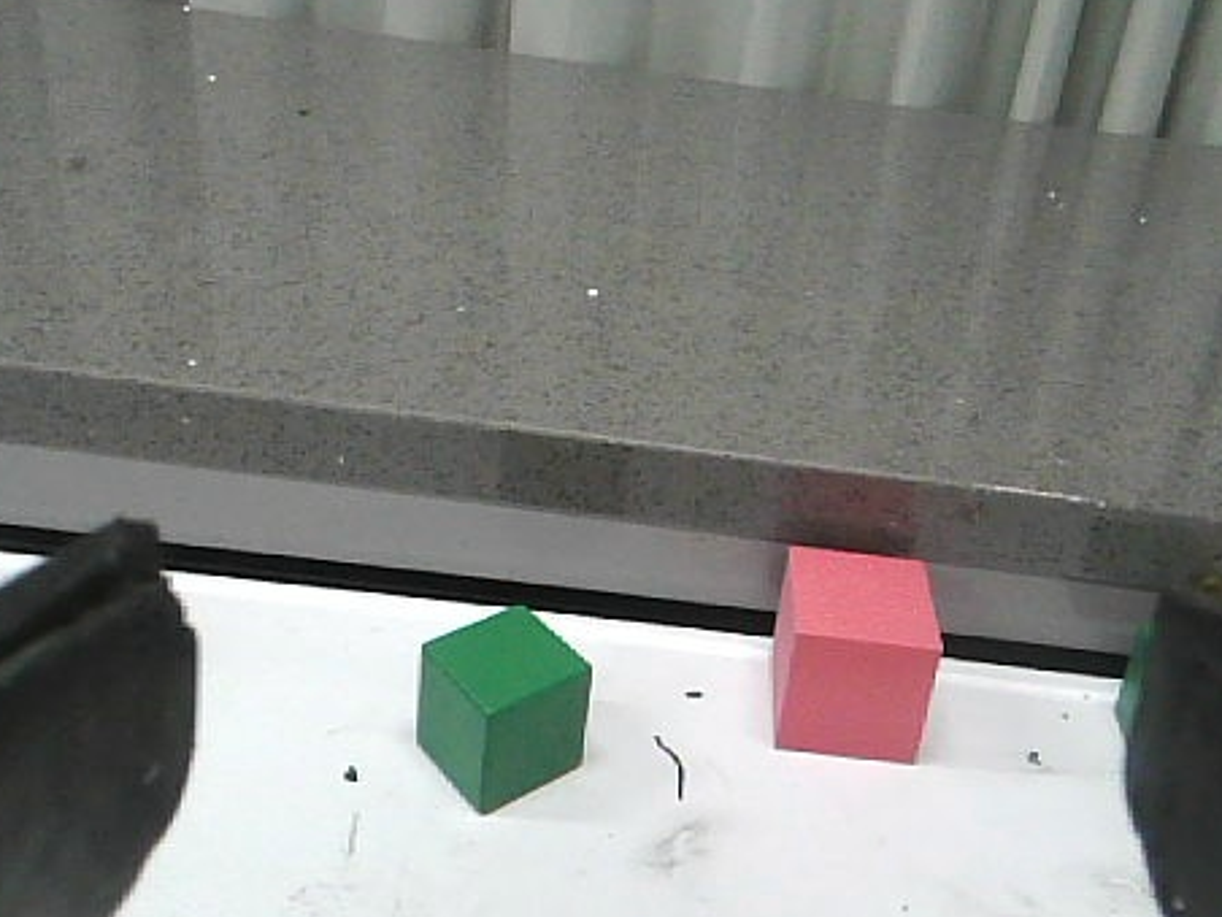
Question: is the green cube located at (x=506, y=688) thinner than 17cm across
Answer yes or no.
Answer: Yes.

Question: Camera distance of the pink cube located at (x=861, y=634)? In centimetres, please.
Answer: 52.7cm, roughly.

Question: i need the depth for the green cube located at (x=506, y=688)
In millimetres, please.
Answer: Approximately 491mm.

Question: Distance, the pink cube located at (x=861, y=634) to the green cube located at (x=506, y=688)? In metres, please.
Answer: That's roughly 0.141m.

